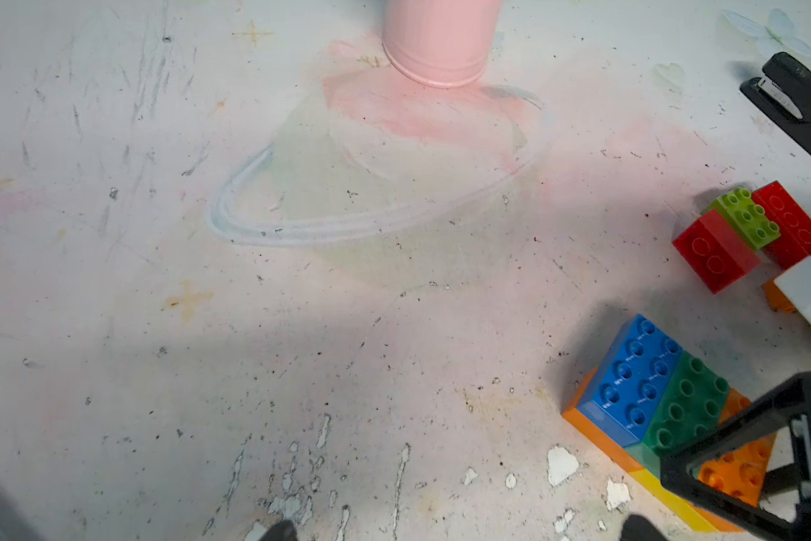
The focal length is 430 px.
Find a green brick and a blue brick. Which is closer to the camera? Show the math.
Green brick: pixel (734, 204), depth ≈ 34.1 cm
Blue brick: pixel (617, 404), depth ≈ 23.1 cm
Compare the depths: 23.1 < 34.1
Answer: blue brick
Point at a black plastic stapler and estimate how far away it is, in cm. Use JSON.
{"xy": [790, 94], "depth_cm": 41.4}
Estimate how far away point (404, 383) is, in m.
0.25
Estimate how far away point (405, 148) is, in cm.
32.8
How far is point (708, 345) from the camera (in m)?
0.31
